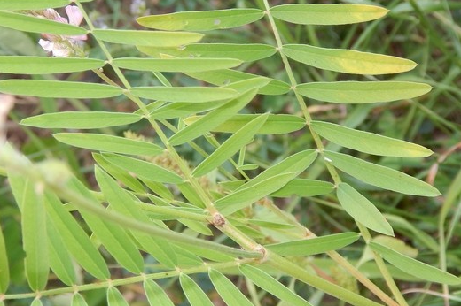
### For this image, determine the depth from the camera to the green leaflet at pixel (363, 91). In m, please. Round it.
0.21

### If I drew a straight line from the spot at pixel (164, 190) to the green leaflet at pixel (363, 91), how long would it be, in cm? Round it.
4

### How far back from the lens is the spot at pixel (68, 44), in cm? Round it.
20

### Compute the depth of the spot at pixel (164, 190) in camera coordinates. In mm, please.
210

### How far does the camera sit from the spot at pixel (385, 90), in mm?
207

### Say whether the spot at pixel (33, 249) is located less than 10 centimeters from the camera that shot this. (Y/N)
N

